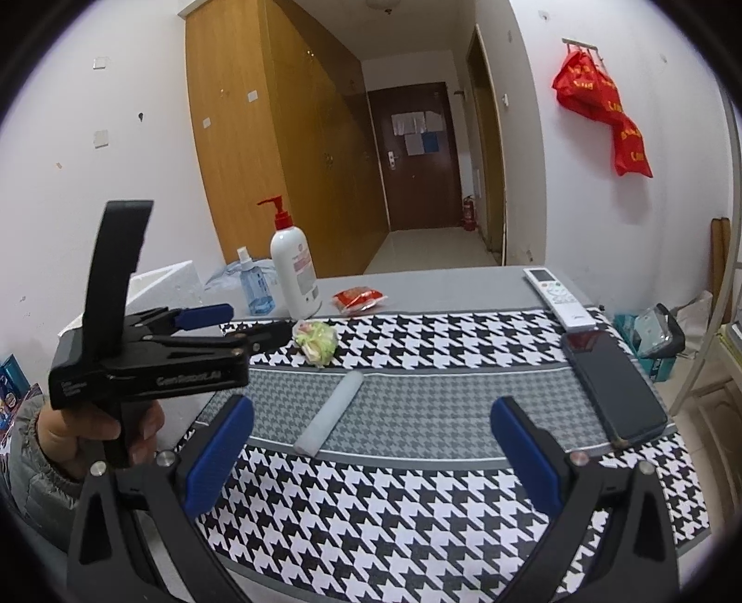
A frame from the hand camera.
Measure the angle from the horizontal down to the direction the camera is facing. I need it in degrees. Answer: Roughly 27°.
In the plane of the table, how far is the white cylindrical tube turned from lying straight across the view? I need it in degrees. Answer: Roughly 64°.
